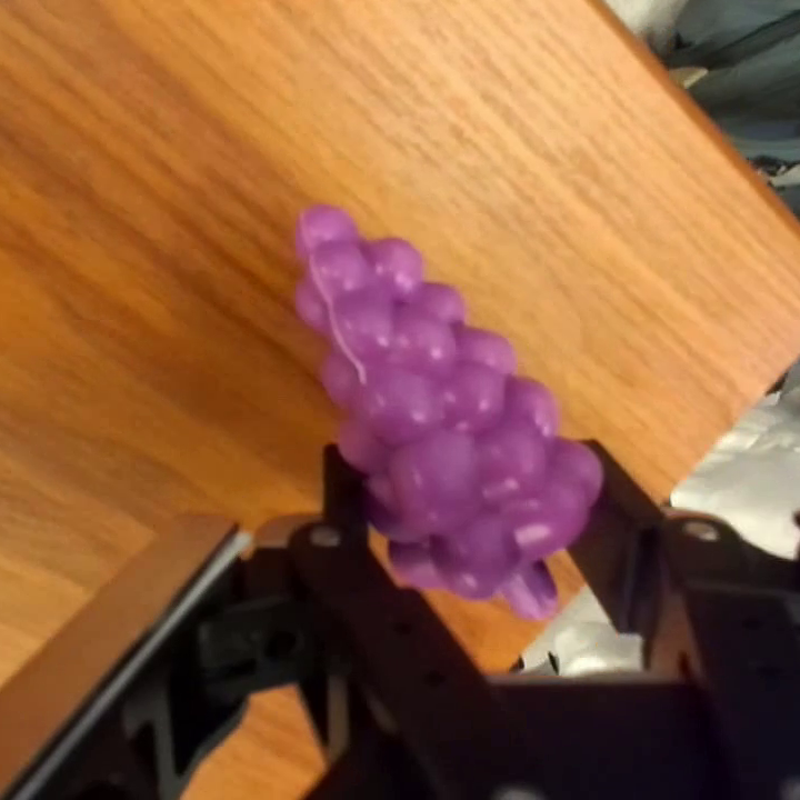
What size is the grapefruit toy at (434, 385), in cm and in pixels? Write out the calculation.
Physical size: about 7.8 cm
Edge pixels: (367, 240), (543, 618)
Size in the image = sqrt((543 - 367)^2 + (618 - 240)^2) = 417 px
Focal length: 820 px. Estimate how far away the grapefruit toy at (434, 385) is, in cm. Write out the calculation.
Distance = focal length * physical size / size in the image = 820 * 7.8 / 417 = 15.3 cm
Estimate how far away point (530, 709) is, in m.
0.08
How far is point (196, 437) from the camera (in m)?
0.18
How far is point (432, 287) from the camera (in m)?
0.15
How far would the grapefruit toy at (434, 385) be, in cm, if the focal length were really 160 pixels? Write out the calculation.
Distance = focal length * physical size / size in the image = 160 * 7.8 / 417 = 3.0 cm
